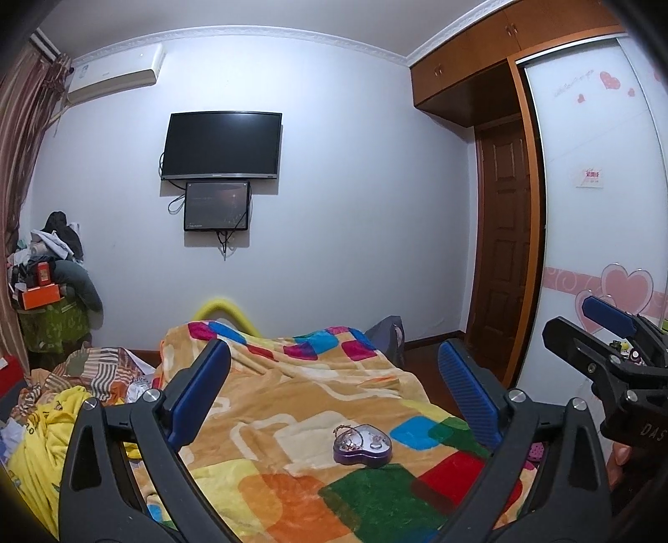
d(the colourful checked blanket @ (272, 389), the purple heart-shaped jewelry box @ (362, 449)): 0.3 metres.
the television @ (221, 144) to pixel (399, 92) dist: 1.4 metres.
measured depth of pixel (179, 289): 1.4 metres.
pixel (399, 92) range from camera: 1.7 metres.
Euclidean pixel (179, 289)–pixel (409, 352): 1.8 metres.
